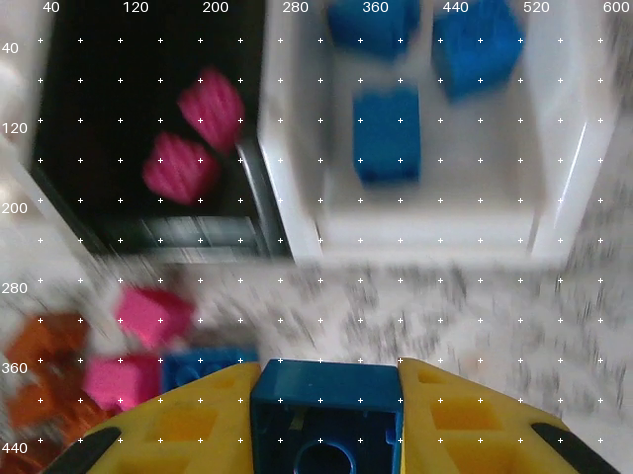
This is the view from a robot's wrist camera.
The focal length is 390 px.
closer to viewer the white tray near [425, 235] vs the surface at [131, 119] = The white tray near [425, 235]
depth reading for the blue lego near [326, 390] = 8 centimeters
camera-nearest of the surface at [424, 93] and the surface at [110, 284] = The surface at [424, 93]
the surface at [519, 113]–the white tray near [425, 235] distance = 8 centimeters
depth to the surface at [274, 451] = 8 centimeters
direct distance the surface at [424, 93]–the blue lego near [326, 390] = 19 centimeters
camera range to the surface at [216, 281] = 23 centimeters
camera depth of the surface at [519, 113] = 18 centimeters
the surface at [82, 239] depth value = 21 centimeters
